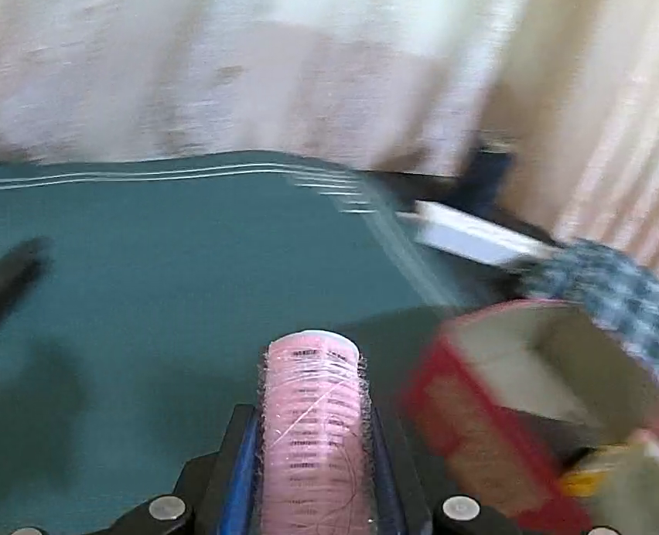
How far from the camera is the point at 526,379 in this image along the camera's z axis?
13.60 inches

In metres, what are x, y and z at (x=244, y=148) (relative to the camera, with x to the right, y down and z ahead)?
(-0.091, -0.128, 0.497)

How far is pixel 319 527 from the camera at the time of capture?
0.085 metres

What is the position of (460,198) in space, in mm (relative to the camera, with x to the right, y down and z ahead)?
(158, -84, 557)

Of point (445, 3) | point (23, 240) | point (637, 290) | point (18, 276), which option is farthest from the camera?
point (445, 3)

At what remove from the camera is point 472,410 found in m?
0.237

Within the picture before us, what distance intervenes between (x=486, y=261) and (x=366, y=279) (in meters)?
0.172

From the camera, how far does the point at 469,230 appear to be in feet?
1.593

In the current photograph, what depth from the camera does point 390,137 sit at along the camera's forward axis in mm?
586

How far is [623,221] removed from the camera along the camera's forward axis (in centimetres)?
89.0

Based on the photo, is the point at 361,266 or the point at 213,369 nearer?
the point at 213,369

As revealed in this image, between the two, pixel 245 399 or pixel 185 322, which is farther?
pixel 185 322

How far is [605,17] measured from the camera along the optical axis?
46.2 centimetres

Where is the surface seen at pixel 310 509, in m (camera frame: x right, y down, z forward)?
(-0.004, 0.049, 0.087)

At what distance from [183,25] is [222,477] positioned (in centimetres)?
35.9

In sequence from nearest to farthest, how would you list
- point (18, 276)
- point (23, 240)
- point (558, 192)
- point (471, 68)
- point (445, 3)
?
1. point (18, 276)
2. point (23, 240)
3. point (445, 3)
4. point (471, 68)
5. point (558, 192)

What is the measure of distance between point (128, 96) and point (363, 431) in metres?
0.369

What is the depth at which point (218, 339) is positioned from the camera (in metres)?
0.287

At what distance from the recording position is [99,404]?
22.1 centimetres

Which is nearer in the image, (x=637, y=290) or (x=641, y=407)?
(x=641, y=407)

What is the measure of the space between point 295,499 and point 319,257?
31.0 cm

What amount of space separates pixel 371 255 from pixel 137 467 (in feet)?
0.904

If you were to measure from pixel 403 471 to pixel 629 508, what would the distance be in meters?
0.158
